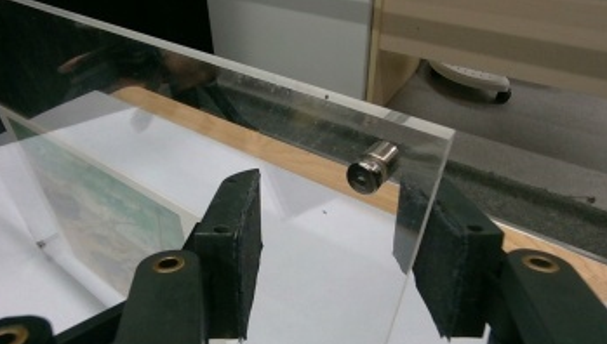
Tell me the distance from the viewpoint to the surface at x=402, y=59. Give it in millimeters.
I'd estimate 1636 mm.
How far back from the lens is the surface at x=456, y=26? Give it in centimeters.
Approximately 118.2 cm.
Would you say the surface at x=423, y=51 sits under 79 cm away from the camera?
No.
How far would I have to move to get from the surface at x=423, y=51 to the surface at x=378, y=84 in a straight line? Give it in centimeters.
That's roughly 23.9 cm.
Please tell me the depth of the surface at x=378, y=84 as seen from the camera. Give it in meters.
1.485 m from the camera.
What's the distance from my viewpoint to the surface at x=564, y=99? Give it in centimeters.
165.4 cm.
